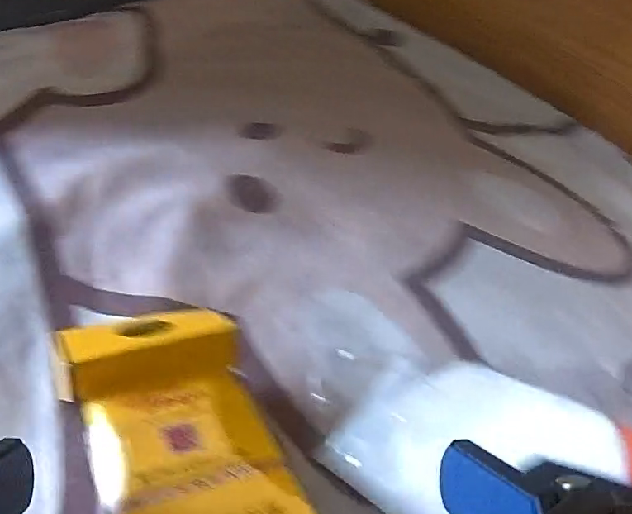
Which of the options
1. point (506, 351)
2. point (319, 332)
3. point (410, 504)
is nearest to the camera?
point (410, 504)

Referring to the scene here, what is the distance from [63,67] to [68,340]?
20.6 cm

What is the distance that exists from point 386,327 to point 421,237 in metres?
0.07

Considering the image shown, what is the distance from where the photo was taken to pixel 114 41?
34.0 cm

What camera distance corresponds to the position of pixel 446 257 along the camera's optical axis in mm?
300

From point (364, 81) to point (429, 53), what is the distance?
0.08m

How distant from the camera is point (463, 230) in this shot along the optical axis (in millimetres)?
323

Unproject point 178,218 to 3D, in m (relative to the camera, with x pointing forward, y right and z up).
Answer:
(0.261, -0.059, 0.017)

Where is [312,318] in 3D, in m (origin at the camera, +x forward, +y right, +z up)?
(0.246, -0.001, -0.025)

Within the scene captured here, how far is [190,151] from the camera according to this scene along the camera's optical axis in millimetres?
299

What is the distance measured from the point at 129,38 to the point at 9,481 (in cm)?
30.1

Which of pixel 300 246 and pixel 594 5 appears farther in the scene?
pixel 594 5

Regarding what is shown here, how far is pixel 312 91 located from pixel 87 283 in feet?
0.69

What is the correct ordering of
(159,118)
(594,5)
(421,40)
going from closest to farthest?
(159,118)
(594,5)
(421,40)

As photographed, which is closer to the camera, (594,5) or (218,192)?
(218,192)

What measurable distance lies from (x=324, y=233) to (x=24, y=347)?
0.473 feet

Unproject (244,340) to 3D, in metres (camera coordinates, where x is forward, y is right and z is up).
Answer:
(0.228, -0.026, -0.031)

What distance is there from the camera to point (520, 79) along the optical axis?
17.53 inches

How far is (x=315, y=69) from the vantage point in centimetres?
40.4

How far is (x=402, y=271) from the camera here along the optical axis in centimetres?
28.4

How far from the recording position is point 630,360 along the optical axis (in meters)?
0.29

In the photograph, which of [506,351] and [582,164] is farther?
[582,164]

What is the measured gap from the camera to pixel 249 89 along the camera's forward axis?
359 mm
